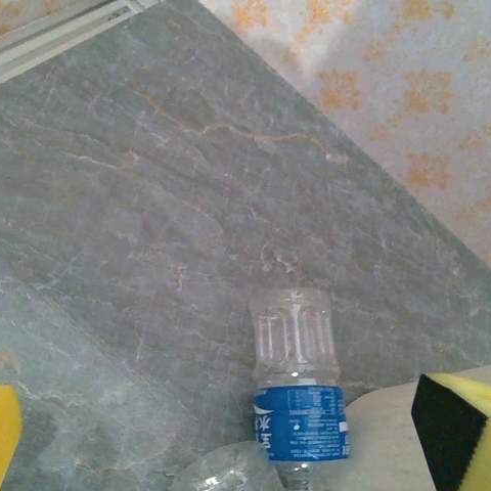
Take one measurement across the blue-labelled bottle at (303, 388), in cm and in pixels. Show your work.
True span ≈ 6.1 cm
Edge pixels: (253, 394), (338, 384)
Span in pixels = √((338 − 253)² + (394 − 384)²) = 86 px
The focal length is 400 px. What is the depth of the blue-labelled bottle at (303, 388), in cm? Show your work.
Depth = focal length × true span / span in pixels = 400 × 6.1 / 86 = 28.4 cm
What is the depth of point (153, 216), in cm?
34.7
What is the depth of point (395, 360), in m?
0.388
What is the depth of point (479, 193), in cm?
45.7
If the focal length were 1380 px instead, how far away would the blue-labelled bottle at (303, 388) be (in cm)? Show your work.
Depth = focal length × true span / span in pixels = 1380 × 6.1 / 86 = 97.9 cm
